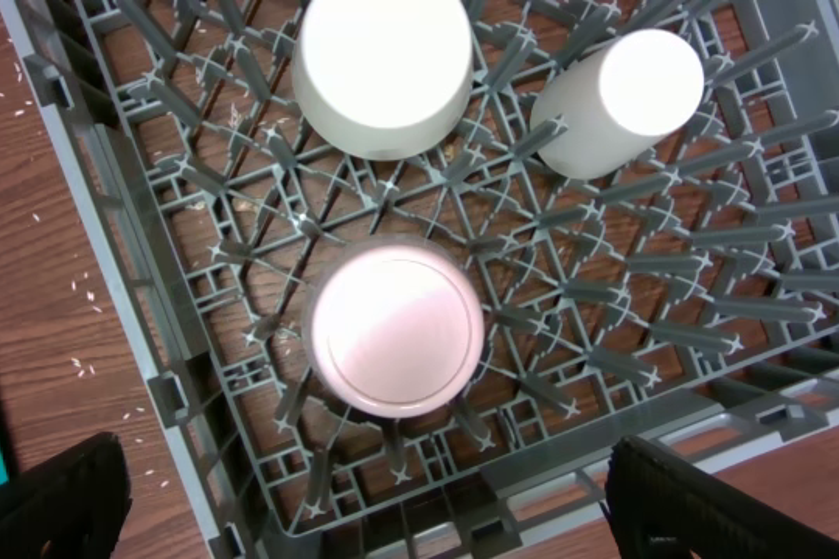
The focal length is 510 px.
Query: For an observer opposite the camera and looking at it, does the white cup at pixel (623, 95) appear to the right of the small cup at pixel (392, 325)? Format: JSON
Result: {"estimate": "no"}
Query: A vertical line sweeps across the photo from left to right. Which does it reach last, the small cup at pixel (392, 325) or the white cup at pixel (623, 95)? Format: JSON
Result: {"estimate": "the white cup"}
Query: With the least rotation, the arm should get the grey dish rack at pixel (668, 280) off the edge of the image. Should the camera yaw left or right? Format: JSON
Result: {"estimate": "left"}
